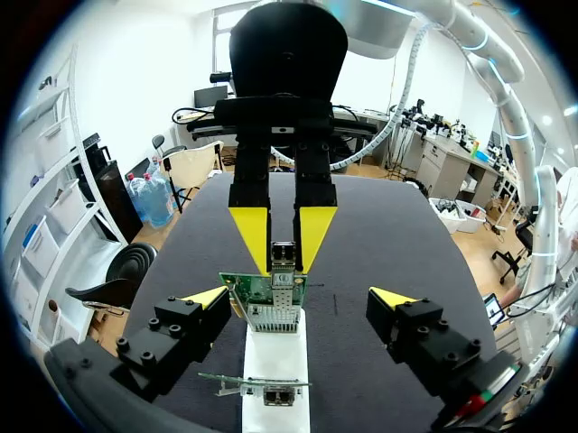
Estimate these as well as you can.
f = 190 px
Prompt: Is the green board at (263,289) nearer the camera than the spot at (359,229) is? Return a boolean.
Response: True

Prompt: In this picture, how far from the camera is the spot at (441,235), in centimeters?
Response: About 38.1 cm.

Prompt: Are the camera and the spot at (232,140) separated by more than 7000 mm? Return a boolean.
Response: False

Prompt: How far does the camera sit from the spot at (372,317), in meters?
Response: About 0.094 m.

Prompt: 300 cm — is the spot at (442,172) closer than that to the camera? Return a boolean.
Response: True

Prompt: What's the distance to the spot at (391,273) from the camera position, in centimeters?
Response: About 30.4 cm.

